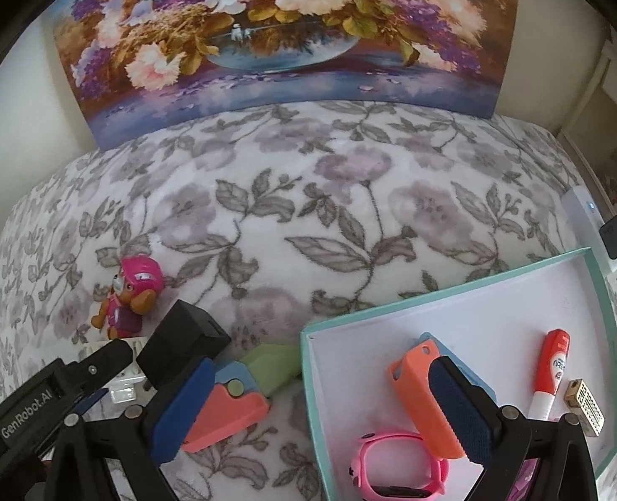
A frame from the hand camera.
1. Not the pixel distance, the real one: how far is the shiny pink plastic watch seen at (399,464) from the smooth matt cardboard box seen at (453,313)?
109 mm
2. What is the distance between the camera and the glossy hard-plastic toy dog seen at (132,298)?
155 mm
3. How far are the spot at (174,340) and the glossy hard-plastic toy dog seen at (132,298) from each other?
64 mm
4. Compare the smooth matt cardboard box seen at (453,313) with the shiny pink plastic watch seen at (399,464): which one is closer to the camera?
the shiny pink plastic watch
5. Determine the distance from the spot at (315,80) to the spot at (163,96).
197 mm
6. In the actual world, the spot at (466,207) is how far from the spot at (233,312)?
212 mm
